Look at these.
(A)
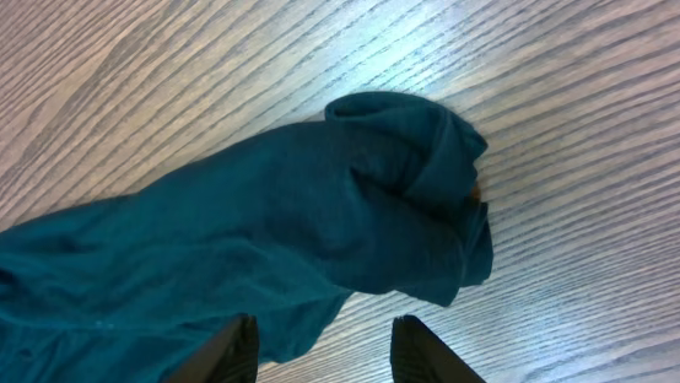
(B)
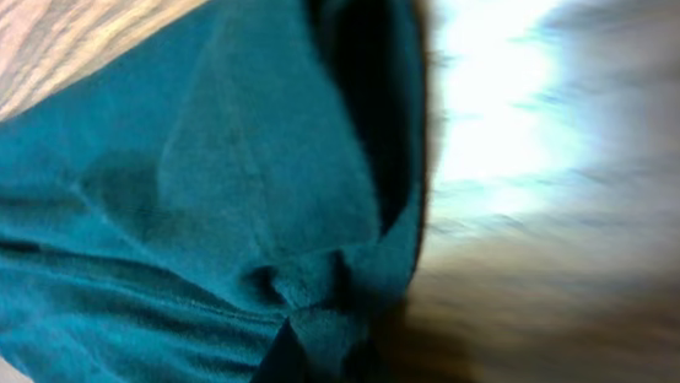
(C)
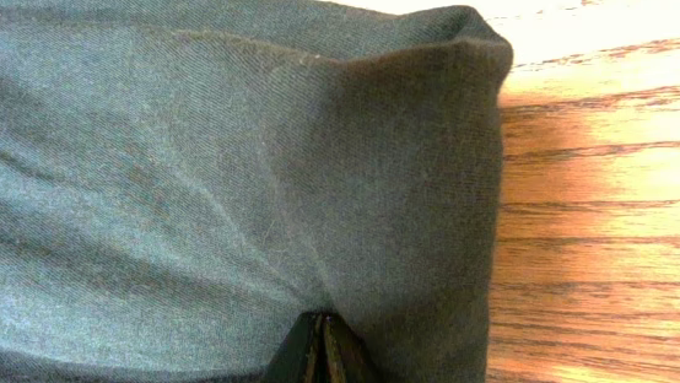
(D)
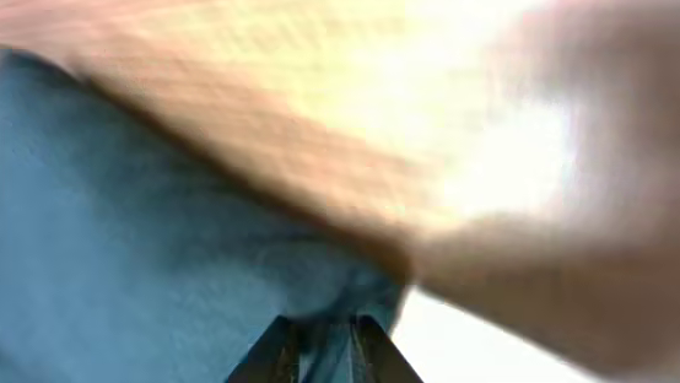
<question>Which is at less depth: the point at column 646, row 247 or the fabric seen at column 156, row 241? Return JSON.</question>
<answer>{"result": "point at column 646, row 247"}</answer>
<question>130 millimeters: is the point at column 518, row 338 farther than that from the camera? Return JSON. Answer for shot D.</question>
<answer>{"result": false}</answer>
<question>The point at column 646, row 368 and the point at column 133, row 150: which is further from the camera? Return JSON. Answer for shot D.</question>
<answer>{"result": "point at column 133, row 150"}</answer>
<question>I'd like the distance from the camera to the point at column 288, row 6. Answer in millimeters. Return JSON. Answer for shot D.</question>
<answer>{"result_mm": 110}</answer>
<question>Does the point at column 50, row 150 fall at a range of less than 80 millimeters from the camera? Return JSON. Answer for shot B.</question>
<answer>{"result": false}</answer>
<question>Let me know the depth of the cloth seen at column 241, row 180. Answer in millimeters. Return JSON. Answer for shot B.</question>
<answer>{"result_mm": 92}</answer>
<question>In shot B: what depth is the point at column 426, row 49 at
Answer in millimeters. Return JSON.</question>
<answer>{"result_mm": 71}</answer>
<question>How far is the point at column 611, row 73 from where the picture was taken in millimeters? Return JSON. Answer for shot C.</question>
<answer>{"result_mm": 76}</answer>
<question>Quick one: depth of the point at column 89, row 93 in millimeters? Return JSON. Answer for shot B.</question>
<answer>{"result_mm": 129}</answer>
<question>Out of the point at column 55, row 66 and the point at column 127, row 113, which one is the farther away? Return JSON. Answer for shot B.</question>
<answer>{"result": "point at column 55, row 66"}</answer>
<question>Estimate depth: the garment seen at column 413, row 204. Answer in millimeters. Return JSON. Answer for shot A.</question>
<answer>{"result_mm": 214}</answer>
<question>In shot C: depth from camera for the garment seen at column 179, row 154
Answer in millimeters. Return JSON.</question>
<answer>{"result_mm": 99}</answer>
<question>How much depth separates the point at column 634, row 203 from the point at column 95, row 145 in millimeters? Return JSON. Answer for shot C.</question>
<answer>{"result_mm": 27}</answer>
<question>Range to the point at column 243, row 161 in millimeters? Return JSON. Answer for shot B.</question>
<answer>{"result_mm": 90}</answer>
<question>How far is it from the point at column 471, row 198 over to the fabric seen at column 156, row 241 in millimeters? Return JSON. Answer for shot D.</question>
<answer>{"result_mm": 102}</answer>
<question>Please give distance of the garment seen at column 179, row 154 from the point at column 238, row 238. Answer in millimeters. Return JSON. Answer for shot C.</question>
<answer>{"result_mm": 26}</answer>
